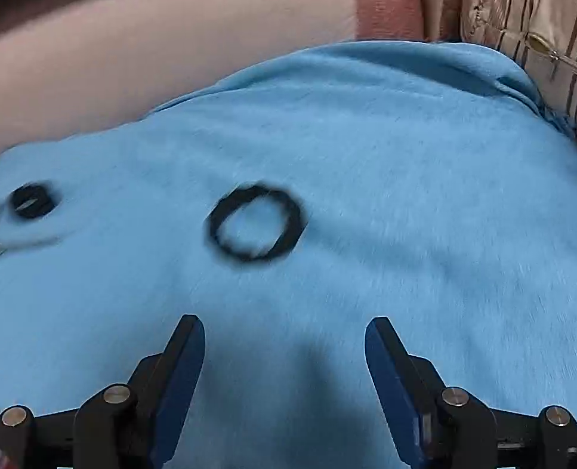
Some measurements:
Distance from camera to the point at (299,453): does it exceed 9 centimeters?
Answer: Yes
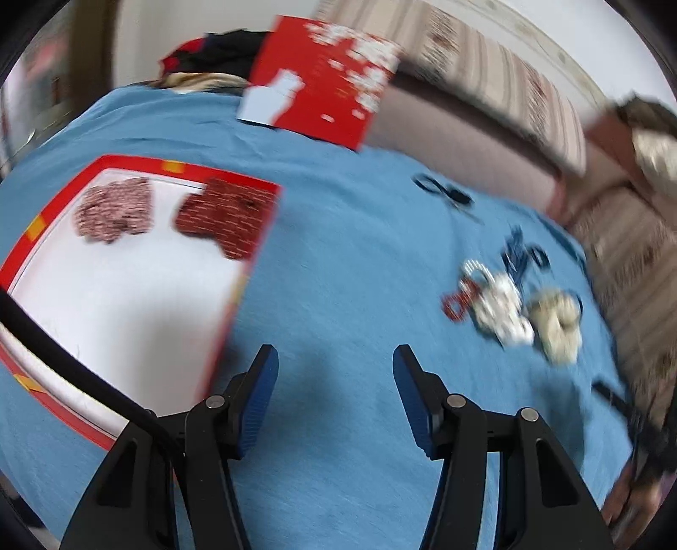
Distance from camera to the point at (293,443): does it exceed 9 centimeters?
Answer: Yes
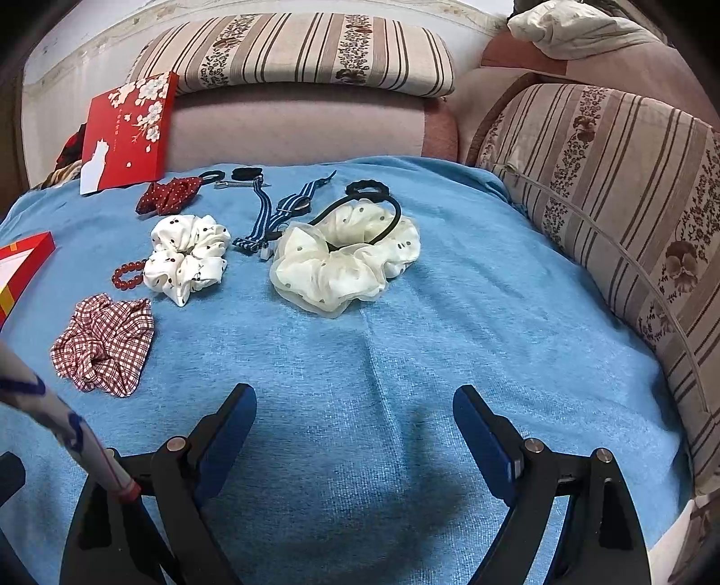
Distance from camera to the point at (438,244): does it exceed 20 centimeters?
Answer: Yes
